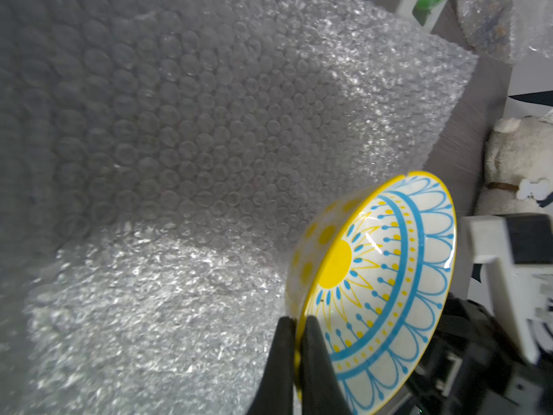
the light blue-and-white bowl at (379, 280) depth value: 157 millimeters
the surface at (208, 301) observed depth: 156 millimeters
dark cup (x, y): can't see any dark cup
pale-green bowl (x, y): not visible
